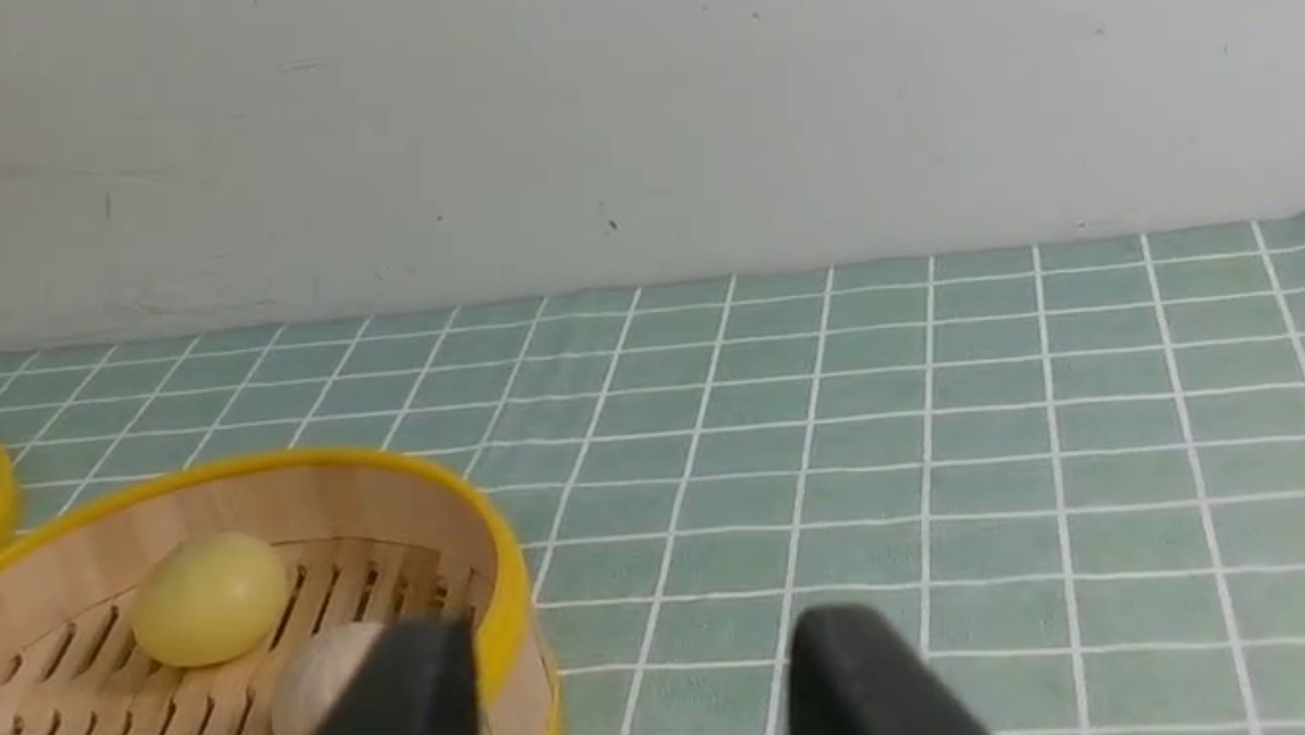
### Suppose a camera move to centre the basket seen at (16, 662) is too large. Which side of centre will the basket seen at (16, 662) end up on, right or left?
Right.

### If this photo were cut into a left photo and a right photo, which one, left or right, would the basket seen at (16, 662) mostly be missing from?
Right.

